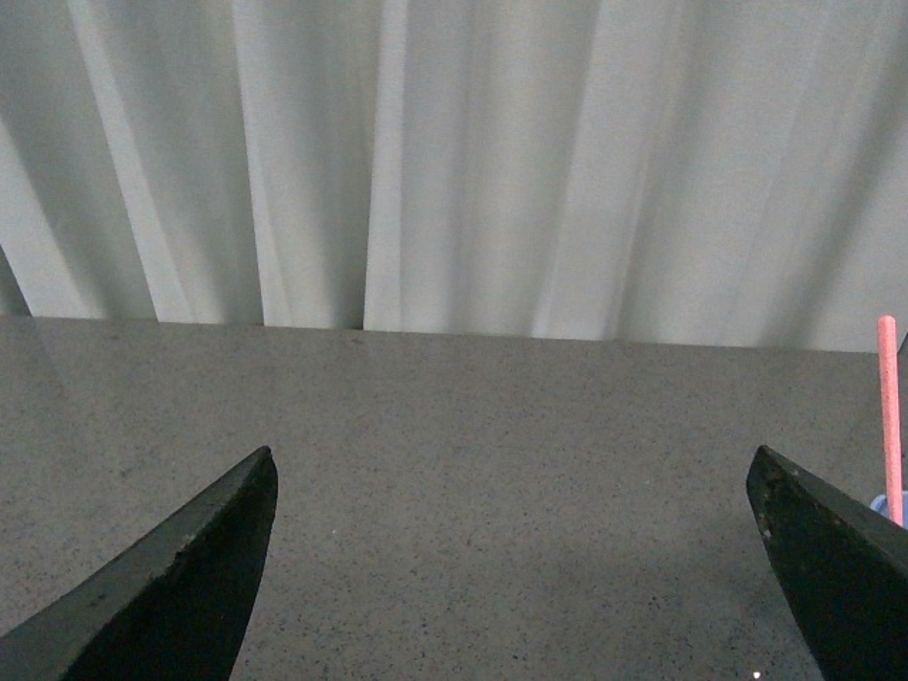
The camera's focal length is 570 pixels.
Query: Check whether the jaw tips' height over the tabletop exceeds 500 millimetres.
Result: no
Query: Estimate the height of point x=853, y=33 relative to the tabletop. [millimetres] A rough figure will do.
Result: Its height is 324 millimetres.
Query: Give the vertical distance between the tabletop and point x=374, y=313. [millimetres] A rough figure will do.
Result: It's 24 millimetres up.
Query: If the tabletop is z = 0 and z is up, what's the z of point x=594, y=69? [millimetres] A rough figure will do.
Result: Its height is 292 millimetres.
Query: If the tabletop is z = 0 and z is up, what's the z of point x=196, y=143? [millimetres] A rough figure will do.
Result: It's 212 millimetres up.
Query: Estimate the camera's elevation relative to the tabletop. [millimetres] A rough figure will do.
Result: It's 335 millimetres up.
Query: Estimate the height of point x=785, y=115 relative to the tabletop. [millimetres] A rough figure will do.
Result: Its height is 258 millimetres.
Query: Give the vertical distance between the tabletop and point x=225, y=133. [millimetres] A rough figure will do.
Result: It's 222 millimetres up.
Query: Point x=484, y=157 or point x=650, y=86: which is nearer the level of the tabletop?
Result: It's point x=484, y=157.
